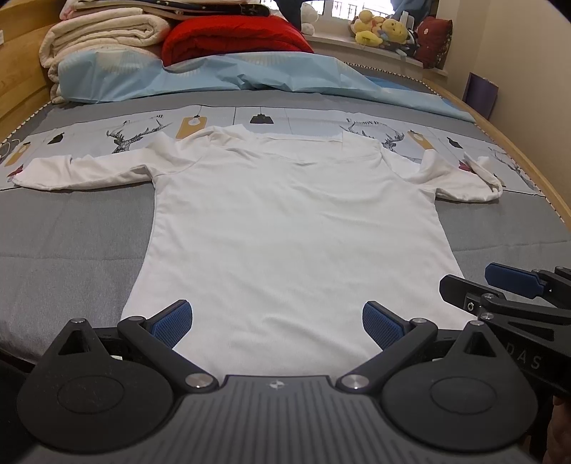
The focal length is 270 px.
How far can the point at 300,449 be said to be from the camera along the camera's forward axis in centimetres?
3.9

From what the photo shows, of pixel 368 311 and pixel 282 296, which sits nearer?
pixel 368 311

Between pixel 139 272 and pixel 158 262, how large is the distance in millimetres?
29

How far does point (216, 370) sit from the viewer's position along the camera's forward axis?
0.756ft

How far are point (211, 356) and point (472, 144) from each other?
3.257ft

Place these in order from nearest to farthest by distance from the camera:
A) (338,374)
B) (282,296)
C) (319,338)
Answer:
(338,374) < (319,338) < (282,296)

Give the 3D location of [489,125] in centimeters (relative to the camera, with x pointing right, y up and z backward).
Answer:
(92.9, 50.2, -81.3)

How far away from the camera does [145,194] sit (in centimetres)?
39.5

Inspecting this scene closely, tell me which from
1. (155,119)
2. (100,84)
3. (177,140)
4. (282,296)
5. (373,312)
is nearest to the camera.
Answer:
(373,312)

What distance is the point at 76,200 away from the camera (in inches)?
14.79

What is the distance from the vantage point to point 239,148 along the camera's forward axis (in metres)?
0.49

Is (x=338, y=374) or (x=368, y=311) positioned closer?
(x=368, y=311)

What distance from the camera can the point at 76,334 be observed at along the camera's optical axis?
71 mm

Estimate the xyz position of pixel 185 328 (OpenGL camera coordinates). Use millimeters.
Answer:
(-48, -45, -125)

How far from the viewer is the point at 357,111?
0.71 meters

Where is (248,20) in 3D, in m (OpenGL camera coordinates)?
(-0.109, 0.779, -0.701)

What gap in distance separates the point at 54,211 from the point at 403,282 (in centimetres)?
58.1

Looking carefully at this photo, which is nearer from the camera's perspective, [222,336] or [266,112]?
[222,336]

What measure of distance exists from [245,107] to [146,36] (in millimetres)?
555

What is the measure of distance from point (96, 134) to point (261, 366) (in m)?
0.68

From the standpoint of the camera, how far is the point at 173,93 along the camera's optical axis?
2.411ft

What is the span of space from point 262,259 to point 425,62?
1.65 m

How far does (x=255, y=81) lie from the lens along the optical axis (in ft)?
2.48
